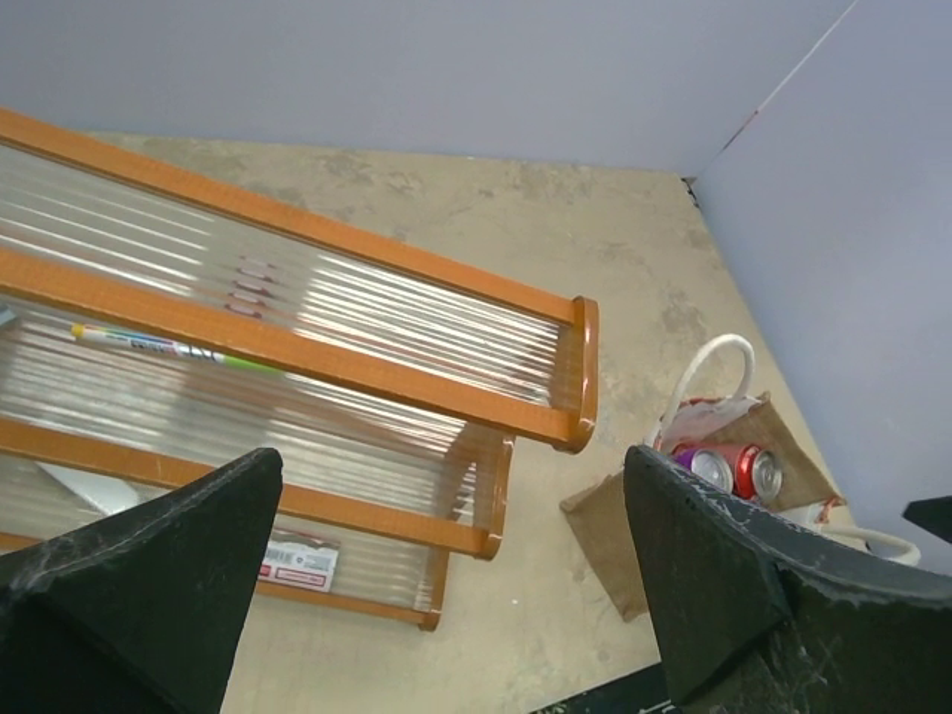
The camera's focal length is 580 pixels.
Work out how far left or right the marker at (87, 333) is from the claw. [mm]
left: 273 millimeters
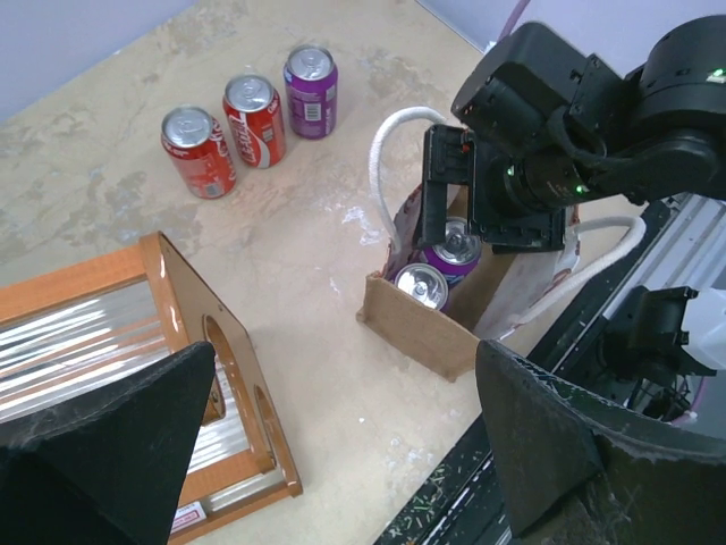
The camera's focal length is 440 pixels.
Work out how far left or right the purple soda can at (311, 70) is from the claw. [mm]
left: 55 millimeters
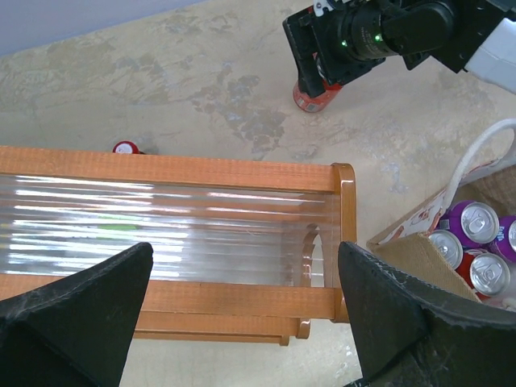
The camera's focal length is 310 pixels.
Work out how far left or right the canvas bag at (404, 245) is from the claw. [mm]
right: 193 millimeters
